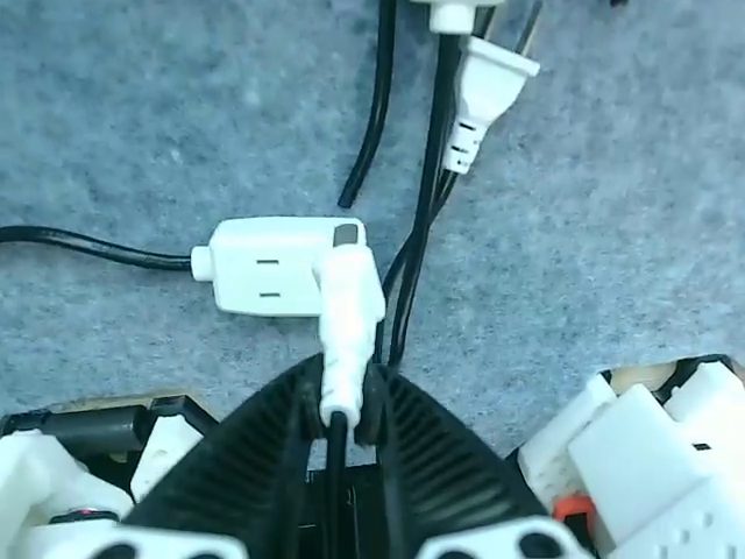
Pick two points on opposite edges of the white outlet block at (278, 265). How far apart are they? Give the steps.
Actual size ≈ 3.2 cm
Edges: (278, 217), (278, 316)
Size in pixels = 316 − 217 = 99 px
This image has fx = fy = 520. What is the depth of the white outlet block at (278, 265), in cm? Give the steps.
Depth = focal length × actual size ÷ size in pixels = 520 × 3.2 ÷ 99 = 16.8 cm
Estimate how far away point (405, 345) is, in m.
0.21
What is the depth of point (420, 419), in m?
0.10
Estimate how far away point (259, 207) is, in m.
0.17
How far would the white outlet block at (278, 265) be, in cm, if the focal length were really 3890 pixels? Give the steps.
Depth = focal length × actual size ÷ size in pixels = 3890 × 3.2 ÷ 99 = 125.7 cm
